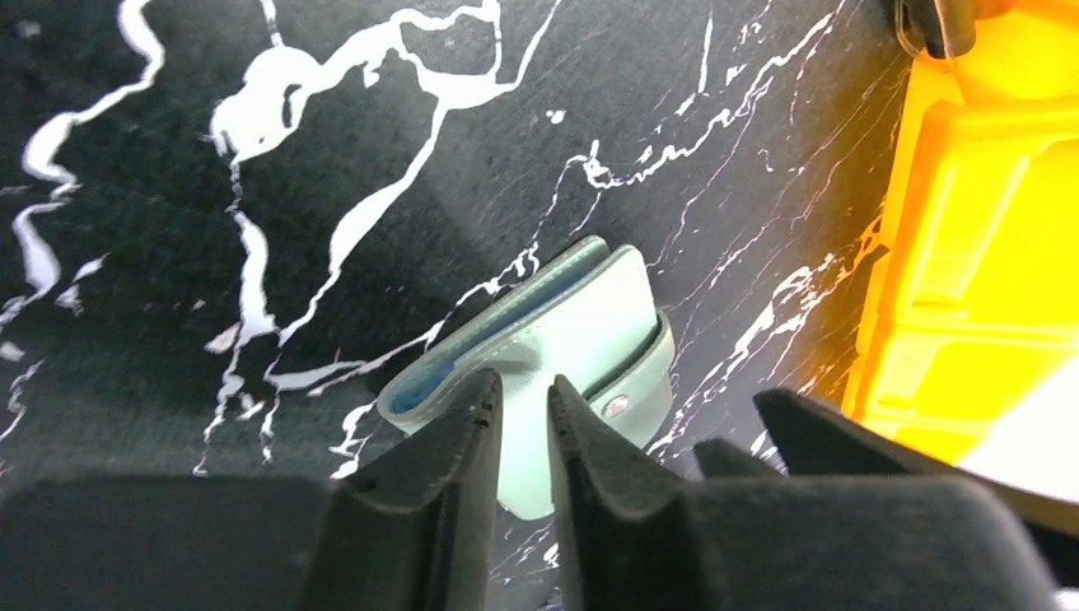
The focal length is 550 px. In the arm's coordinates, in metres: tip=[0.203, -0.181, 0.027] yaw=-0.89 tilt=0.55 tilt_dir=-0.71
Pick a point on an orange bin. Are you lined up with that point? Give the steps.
Orange bin: at (968, 331)
Spot straight below the gripper: (516, 370)
Error right in the picture ≈ 0.191 m
Error up in the picture ≈ -0.048 m, ignoring height (the point only appears above the landing spot because of the viewpoint)
Picture right, in the arm's axes = (cos(yaw), sin(yaw)) = (cos(-0.89), sin(-0.89)) = (0.629, -0.777)
Picture up, in the arm's axes = (-sin(yaw), cos(yaw)) = (0.777, 0.629)
Move = error right * picture right + error up * picture up = 0.191 * (0.629, -0.777) + (-0.048) * (0.777, 0.629) = (0.083, -0.179) m
Target = tip + move = (0.203, -0.181) + (0.083, -0.179) = (0.286, -0.360) m
Length of the move = sqrt(0.083^2 + (-0.179)^2) = 0.197 m
Lined up (within 0.02 m)? 0.197 >= 0.02, so no
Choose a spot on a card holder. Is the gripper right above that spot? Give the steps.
Card holder: at (578, 325)
Spot straight below the gripper: (516, 370)
Error right in the picture ≈ 0.020 m
Error up in the picture ≈ 0.006 m
Picture right, in the arm's axes = (cos(yaw), sin(yaw)) = (cos(-0.89), sin(-0.89)) = (0.629, -0.777)
Picture up, in the arm's axes = (-sin(yaw), cos(yaw)) = (0.777, 0.629)
Move = error right * picture right + error up * picture up = 0.020 * (0.629, -0.777) + 0.006 * (0.777, 0.629) = (0.017, -0.012) m
Target = tip + move = (0.203, -0.181) + (0.017, -0.012) = (0.220, -0.193) m
Length of the move = sqrt(0.017^2 + (-0.012)^2) = 0.021 m
Lined up (within 0.02 m)? 0.021 >= 0.02, so no
